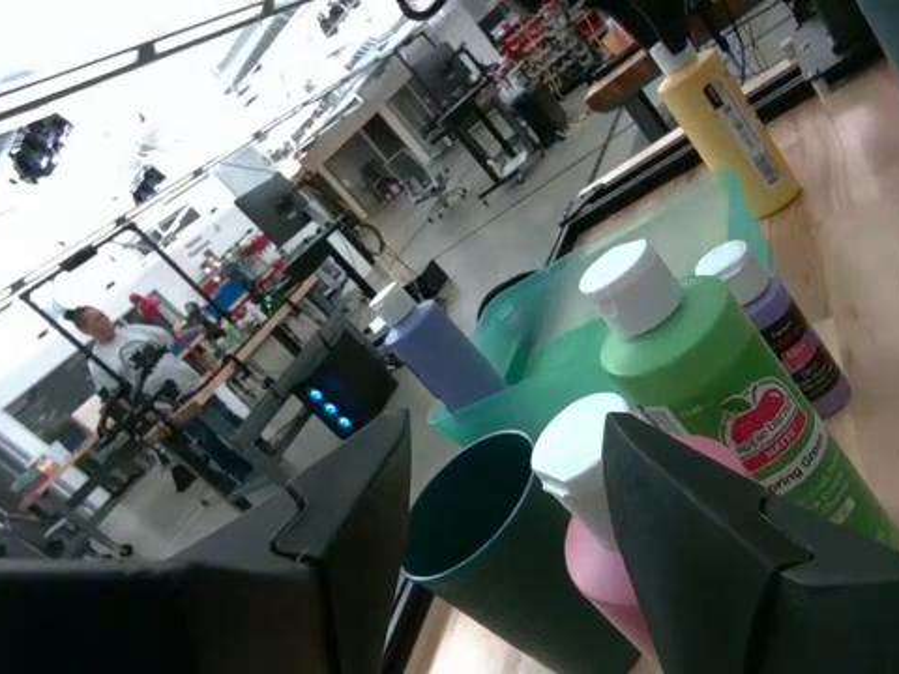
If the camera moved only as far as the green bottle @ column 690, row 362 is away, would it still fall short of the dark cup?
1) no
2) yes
2)
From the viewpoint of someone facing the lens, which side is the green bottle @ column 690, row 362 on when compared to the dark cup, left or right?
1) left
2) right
1)
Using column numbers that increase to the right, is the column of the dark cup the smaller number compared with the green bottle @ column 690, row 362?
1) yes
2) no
1)
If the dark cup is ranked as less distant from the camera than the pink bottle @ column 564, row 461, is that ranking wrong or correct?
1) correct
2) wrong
2)
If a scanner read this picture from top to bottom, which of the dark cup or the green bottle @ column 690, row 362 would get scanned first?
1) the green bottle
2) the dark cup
1)
